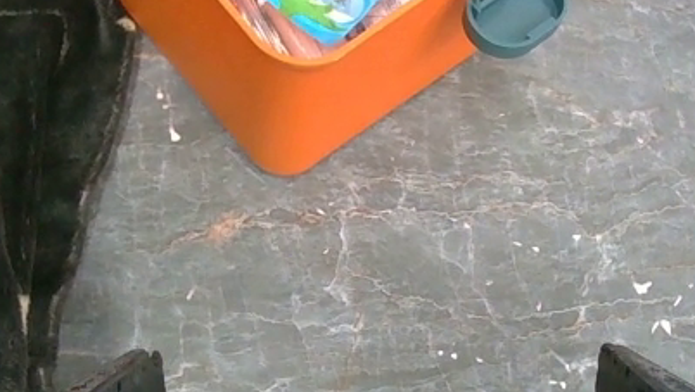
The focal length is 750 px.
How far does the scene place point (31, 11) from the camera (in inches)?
15.46

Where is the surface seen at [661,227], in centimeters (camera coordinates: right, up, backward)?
(18.2, -1.8, -42.4)

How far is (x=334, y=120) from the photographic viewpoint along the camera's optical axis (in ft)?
1.163

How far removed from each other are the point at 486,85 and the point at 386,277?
133 mm

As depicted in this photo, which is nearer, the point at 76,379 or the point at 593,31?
the point at 76,379

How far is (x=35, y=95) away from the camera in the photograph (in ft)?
1.228

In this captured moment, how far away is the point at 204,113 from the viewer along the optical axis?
407 mm

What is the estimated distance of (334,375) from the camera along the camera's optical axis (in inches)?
14.38

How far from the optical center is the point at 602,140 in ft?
1.439

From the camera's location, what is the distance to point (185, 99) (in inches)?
16.08

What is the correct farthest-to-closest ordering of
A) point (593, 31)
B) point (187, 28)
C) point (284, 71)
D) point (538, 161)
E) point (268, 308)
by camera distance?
point (593, 31), point (538, 161), point (268, 308), point (187, 28), point (284, 71)

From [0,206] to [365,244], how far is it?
0.573 feet

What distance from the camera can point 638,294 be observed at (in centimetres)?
40.6

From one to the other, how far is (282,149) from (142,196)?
0.080m

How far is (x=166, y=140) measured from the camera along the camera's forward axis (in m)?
0.398

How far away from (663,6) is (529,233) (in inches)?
7.48

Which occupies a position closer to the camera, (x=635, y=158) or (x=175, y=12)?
(x=175, y=12)

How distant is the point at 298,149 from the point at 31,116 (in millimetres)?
128

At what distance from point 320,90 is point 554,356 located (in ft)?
0.628

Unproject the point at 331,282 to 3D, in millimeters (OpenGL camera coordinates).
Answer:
(-8, -45, -383)

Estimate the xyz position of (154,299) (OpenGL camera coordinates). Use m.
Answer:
(-0.094, -0.051, -0.367)

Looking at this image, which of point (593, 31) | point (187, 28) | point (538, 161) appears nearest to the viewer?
point (187, 28)

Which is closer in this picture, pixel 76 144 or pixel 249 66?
pixel 249 66
